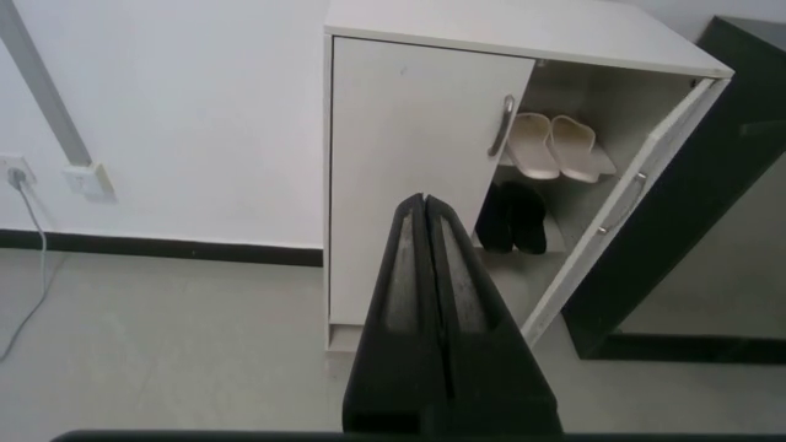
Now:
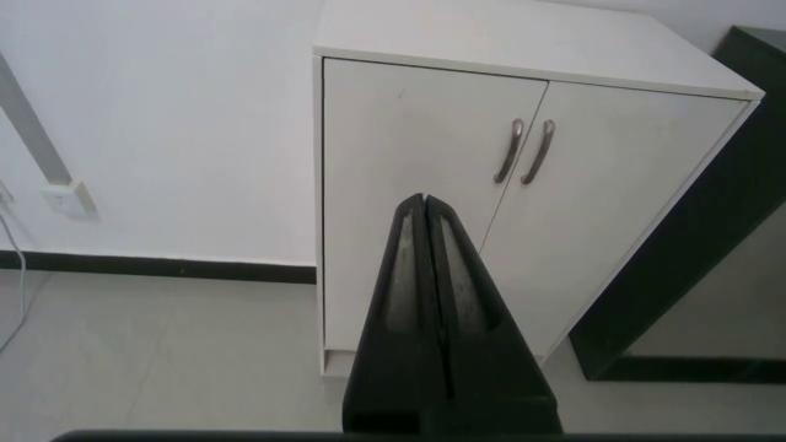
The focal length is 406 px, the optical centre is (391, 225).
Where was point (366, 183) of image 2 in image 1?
[371, 155]
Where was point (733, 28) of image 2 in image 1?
[715, 18]
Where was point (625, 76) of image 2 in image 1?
[605, 56]
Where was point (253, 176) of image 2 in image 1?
[263, 159]
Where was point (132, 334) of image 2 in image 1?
[145, 311]
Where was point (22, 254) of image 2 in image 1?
[44, 235]
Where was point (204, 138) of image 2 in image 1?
[218, 122]
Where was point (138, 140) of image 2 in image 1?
[155, 124]
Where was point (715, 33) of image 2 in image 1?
[699, 24]
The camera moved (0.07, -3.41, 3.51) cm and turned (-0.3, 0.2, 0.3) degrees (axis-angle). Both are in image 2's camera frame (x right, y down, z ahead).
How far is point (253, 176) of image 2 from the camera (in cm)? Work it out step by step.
Same point in image 1: (263, 159)
Lens distortion: small
With the camera's turn undone = (263, 159) rotated by (0.3, -0.2, -0.3) degrees = (261, 157)
Shift in y = 157 - 176 = -19 px
Pixels from centre = 157 - 225 = -68 px
Depth = (focal length * move down - pixels from centre * move ahead) / shift = (406 * (-3.41) - (-68) * 3.51) / (-19) = (-1384.46 - (-238.68)) / (-19) = -1145.78 / (-19) = 60.3 cm
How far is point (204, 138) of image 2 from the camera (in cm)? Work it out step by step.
Same point in image 1: (218, 122)
Lens distortion: small
With the camera's turn undone = (218, 122) rotated by (0.3, -0.2, -0.3) degrees = (216, 120)
Shift in y = 120 - 138 = -18 px
Pixels from centre = 120 - 225 = -105 px
Depth = (focal length * move down - pixels from centre * move ahead) / shift = (406 * (-3.41) - (-105) * 3.51) / (-18) = (-1384.46 - (-368.55)) / (-18) = -1015.91 / (-18) = 56.4 cm
